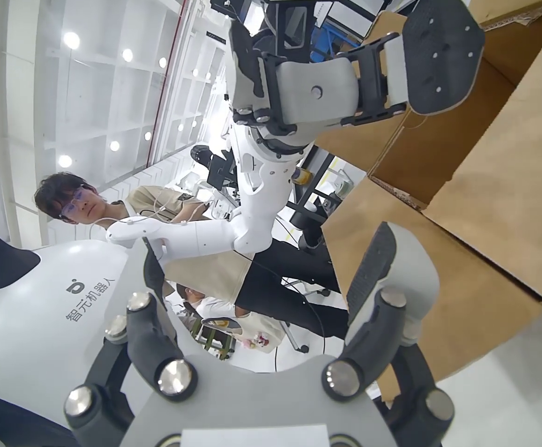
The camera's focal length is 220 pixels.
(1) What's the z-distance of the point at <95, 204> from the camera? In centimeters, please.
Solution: That's 98.9cm.
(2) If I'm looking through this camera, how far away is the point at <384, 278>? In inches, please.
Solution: 3.0in, roughly.
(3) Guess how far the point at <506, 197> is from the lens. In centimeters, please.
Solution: About 15.3cm from the camera.
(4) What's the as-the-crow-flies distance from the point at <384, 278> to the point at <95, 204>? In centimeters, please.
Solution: ~123.5cm
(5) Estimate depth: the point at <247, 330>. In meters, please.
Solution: I'd say 1.452m.
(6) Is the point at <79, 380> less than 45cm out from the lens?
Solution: Yes.
